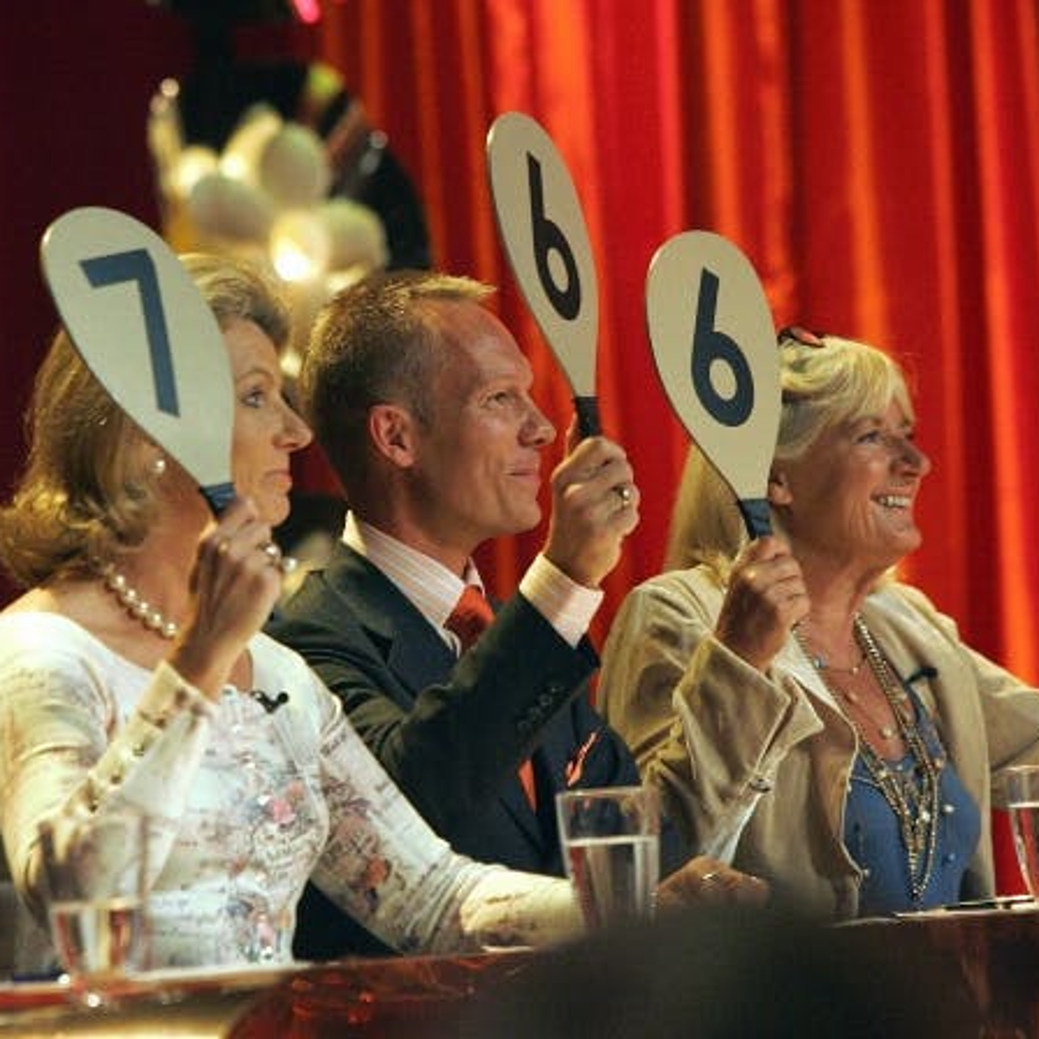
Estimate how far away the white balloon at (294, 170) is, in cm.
868.1
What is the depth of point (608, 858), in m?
5.77
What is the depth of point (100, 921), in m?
5.50
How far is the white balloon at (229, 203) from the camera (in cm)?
854.2
